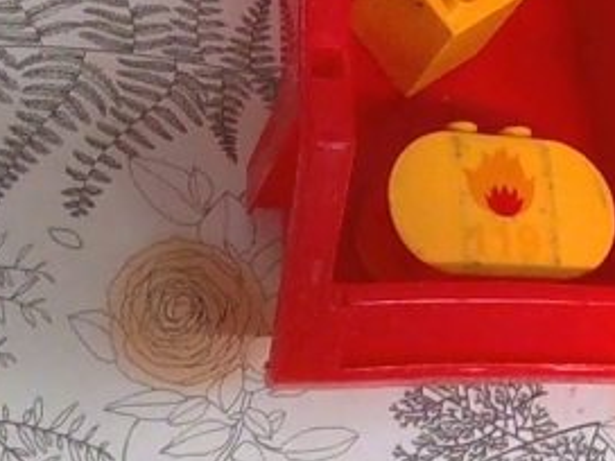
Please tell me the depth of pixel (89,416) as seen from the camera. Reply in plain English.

Its depth is about 218 millimeters.

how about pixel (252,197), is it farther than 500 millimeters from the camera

no

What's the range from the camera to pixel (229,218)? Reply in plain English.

Its depth is about 243 millimeters.

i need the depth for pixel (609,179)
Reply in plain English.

Depth: 263 millimeters.

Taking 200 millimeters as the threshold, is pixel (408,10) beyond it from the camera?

yes

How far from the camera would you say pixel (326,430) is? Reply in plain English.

Maybe 230 millimeters.

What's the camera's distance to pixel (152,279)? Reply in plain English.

Its depth is about 233 millimeters.

